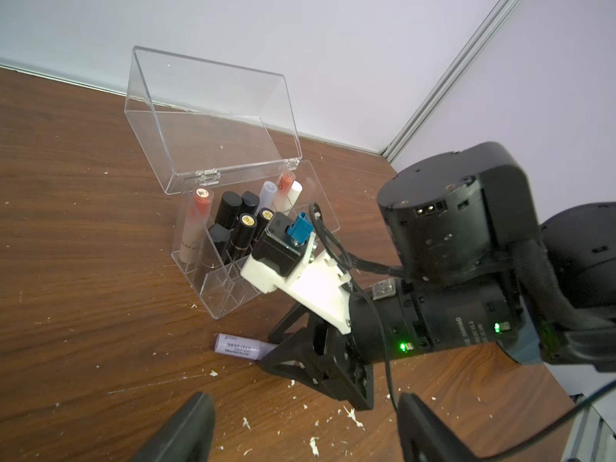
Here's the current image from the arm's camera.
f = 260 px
Can you tell how far the point at <450, 445> is from the camera, in cm?
Answer: 6.4 cm.
The point at <85, 246> vs the point at <596, 316>, which is nearer the lens?
Answer: The point at <596, 316>.
What depth would a depth sensor at the camera report for the point at <362, 204>, in cm?
Answer: 58.0 cm.
Which is the closer of the two, the point at <91, 191> or the point at <326, 139>?
Answer: The point at <91, 191>.
Say the depth of the point at <496, 186>. Measure in cm.
Answer: 12.5 cm.
I'd like to know the distance between the point at <596, 316> and the point at <326, 139>. Measure in cm.
Answer: 65.3 cm.
